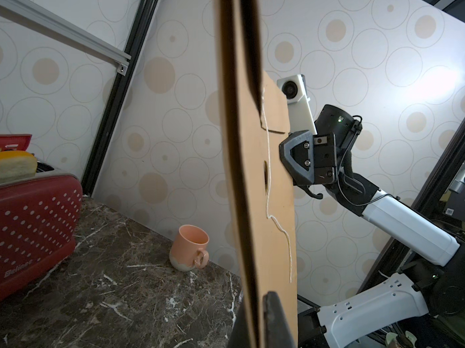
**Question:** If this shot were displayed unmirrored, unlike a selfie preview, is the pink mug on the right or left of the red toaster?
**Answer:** right

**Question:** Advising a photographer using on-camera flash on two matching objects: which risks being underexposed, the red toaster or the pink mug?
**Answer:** the pink mug

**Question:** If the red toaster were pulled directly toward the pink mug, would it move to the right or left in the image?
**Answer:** right

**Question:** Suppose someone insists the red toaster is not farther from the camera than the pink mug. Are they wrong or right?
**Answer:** right

